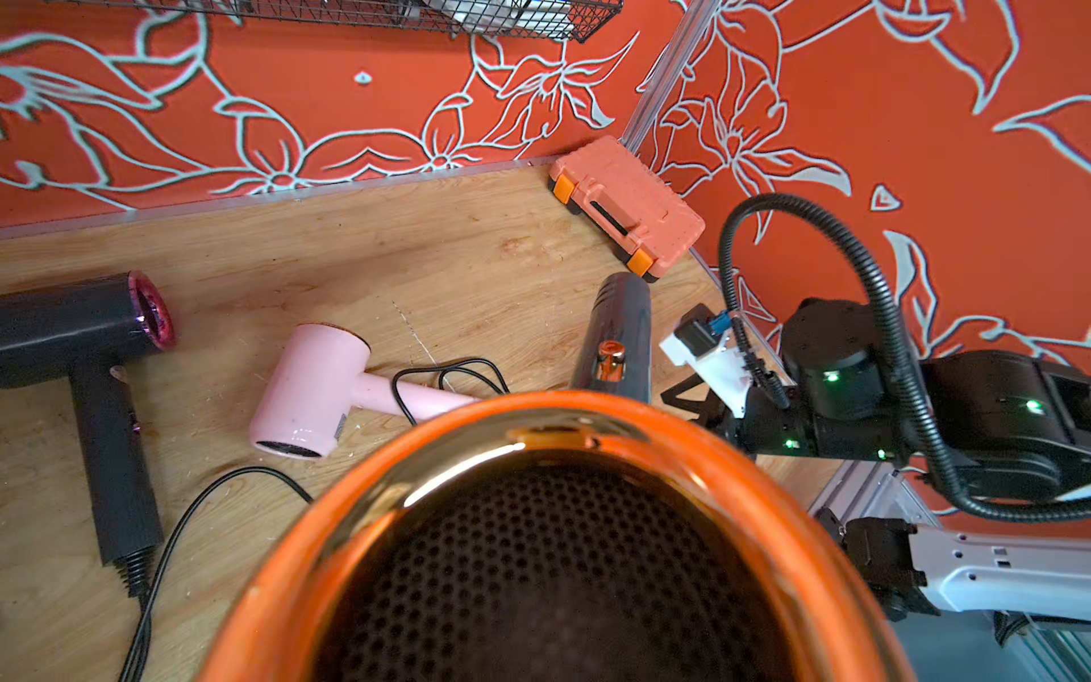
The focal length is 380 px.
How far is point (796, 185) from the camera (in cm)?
67.1
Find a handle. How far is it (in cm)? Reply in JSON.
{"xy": [123, 498], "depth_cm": 30.1}
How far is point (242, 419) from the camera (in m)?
0.38
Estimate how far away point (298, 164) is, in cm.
50.7
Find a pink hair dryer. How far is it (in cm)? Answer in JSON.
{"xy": [320, 385], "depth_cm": 36.0}
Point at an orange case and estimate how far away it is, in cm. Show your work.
Pixel: (604, 181)
Opposite edges: (572, 152), (680, 257)
Size in the image = sqrt((680 - 572)**2 + (257 - 152)**2) = 151 px
True size ~ 26.3 cm
Depth = focal length * true size / size in the image = 380 * 26.3 / 151 = 66.2 cm
